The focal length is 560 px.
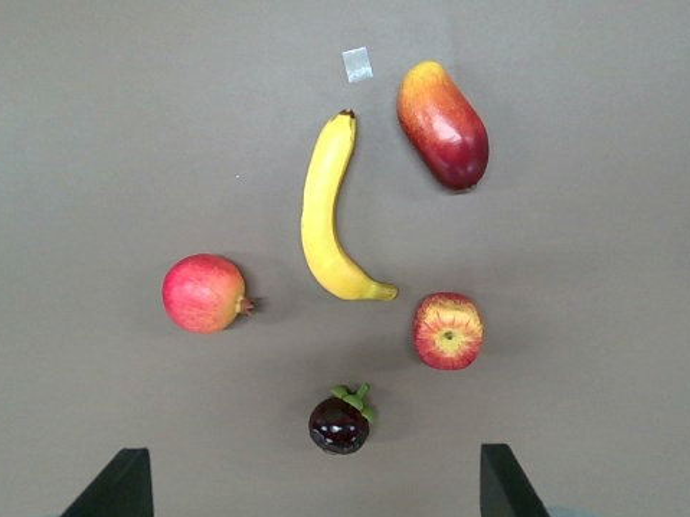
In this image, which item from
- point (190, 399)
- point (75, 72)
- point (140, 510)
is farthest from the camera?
point (190, 399)

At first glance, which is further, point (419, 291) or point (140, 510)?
point (419, 291)

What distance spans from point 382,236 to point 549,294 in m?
0.18

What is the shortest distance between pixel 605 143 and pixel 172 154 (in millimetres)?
427

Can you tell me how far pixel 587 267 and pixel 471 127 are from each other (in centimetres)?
19.1

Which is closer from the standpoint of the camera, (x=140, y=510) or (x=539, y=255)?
(x=140, y=510)

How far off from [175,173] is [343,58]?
204 millimetres

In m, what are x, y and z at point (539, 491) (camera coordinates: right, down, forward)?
(0.210, 0.252, 0.601)

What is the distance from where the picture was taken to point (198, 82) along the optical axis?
0.55 m

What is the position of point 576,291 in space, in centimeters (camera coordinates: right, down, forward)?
(23.4, 3.3, 55.8)

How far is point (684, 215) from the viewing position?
21.09 inches

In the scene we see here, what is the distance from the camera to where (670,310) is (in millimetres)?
554

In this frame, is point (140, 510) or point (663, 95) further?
point (663, 95)

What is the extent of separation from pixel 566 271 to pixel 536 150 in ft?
0.41

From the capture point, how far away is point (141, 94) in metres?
0.55

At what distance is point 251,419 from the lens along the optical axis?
0.61 meters

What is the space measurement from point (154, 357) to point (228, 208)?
0.603ft

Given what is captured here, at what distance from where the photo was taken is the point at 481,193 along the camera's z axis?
54.8 centimetres

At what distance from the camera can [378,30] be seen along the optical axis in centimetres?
52.7

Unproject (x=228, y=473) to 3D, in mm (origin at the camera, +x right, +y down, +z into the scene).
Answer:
(-129, 238, 624)

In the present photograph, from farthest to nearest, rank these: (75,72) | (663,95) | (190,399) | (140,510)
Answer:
(190,399)
(75,72)
(663,95)
(140,510)

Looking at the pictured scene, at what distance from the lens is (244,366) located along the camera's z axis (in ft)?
1.97

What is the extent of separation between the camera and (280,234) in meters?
0.57
